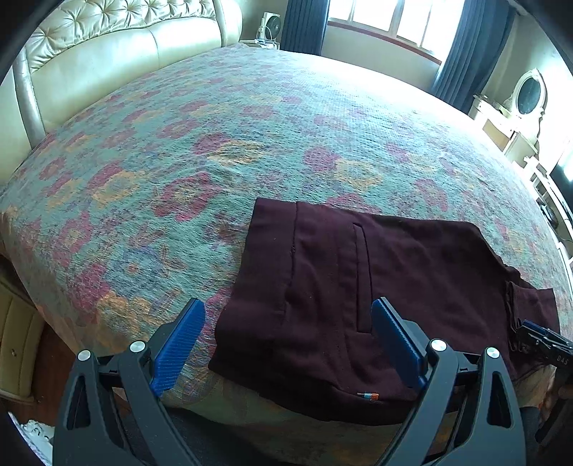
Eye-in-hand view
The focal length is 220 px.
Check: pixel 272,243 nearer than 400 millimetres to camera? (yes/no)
Yes.
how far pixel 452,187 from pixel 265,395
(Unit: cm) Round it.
Looks like 48 centimetres.
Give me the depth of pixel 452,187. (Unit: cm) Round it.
It's roughly 36 centimetres from the lens.
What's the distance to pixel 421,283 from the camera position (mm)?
Roughly 200 millimetres from the viewpoint.
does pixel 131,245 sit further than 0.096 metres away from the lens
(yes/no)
Yes.
